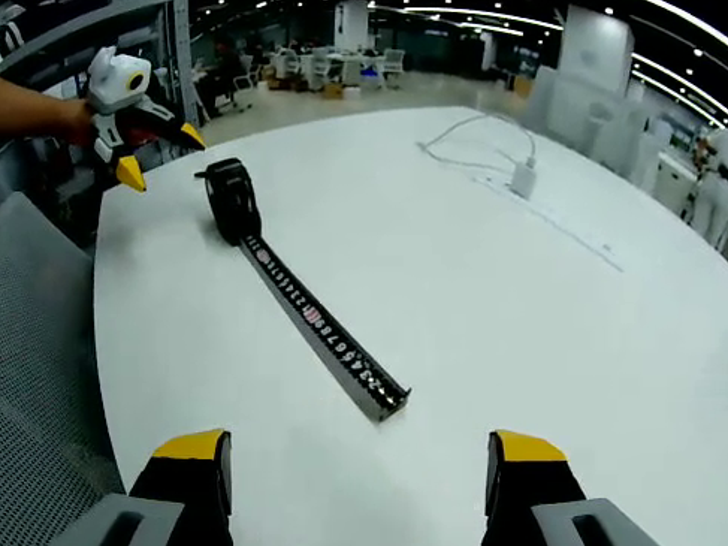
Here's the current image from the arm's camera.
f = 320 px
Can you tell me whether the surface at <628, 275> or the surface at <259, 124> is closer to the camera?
the surface at <628, 275>
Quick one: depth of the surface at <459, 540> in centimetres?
about 13 centimetres
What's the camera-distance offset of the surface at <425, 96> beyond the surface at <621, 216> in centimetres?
about 319 centimetres
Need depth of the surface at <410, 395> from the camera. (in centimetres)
about 21 centimetres
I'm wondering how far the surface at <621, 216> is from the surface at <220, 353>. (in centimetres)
about 71 centimetres
